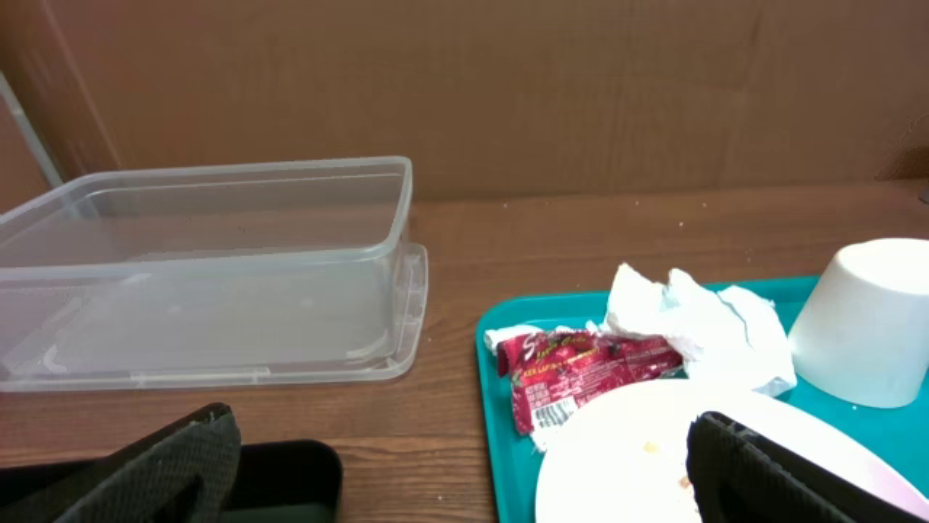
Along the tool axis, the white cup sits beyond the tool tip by 164 millimeters.
